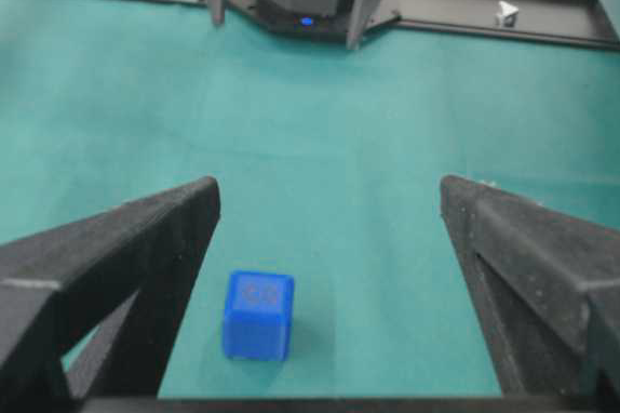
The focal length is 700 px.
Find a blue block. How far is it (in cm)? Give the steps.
Position in the image: (257, 312)
Endpoints: (254, 358), (261, 273)
Apparent size = √((261 - 254)² + (358 - 273)²) = 85 px
Actual size ≈ 5.0 cm
Depth = focal length · actual size / apparent size = 700 · 5.0 / 85 = 41.2 cm
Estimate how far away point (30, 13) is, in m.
0.684
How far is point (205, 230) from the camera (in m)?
0.149
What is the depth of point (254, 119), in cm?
60.7
